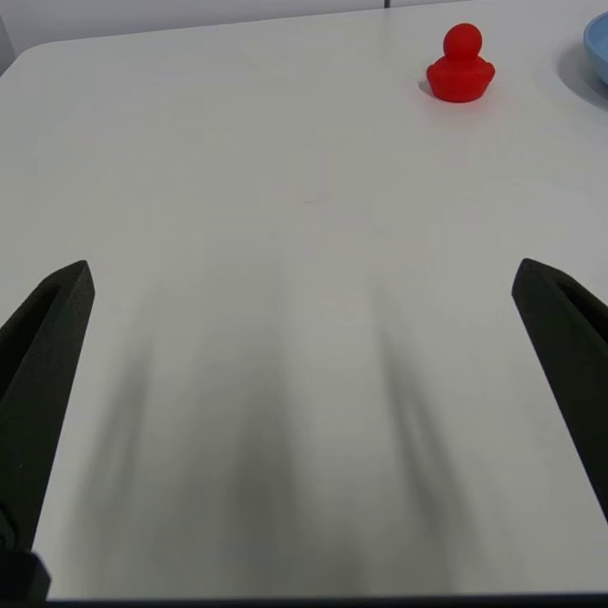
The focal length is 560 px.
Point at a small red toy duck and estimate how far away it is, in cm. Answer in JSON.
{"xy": [458, 75], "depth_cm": 37.8}
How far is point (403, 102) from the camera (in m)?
0.40
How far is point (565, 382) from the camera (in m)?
0.10
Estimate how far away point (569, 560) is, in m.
0.17
